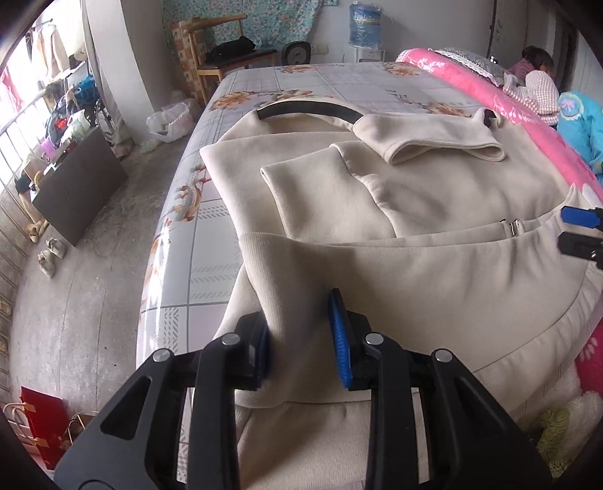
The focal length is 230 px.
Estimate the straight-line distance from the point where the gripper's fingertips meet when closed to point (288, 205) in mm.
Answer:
68

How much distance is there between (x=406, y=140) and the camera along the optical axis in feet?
0.605

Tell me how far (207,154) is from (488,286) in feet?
0.893

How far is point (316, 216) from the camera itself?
0.526ft

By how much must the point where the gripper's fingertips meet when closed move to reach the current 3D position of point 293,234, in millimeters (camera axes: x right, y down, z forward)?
(-6, -39, 24)

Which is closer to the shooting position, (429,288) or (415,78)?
(429,288)

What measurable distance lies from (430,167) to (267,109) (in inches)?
7.44

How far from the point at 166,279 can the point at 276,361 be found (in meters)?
0.118

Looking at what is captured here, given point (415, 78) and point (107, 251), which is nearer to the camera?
point (415, 78)

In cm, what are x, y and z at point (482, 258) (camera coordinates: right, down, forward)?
(12.6, 1.3, 12.6)

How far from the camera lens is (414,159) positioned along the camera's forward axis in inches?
8.11

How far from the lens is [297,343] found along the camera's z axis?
9.9 cm

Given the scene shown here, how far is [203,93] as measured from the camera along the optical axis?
1.223m

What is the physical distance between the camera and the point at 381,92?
34.9 cm

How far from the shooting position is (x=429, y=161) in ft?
0.668

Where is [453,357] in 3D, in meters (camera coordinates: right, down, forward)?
(0.054, 0.042, 0.062)

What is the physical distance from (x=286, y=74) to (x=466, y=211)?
1.586ft

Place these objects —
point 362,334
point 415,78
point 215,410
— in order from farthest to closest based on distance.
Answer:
1. point 415,78
2. point 362,334
3. point 215,410

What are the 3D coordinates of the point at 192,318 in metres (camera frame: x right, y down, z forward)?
(-0.075, 0.053, 0.138)

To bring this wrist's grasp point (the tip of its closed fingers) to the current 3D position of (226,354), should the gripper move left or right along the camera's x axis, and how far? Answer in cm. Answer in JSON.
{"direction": "left", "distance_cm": 2.6}

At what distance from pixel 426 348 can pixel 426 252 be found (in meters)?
0.057

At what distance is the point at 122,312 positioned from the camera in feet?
2.055

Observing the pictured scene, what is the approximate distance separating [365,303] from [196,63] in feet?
5.230

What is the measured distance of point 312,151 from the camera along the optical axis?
20.9 centimetres

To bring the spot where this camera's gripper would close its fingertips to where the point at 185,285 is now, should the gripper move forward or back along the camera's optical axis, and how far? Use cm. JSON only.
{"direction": "forward", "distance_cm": 2.1}

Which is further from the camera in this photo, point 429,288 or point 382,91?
point 382,91

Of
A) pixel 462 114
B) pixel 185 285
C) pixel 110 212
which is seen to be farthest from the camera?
pixel 110 212
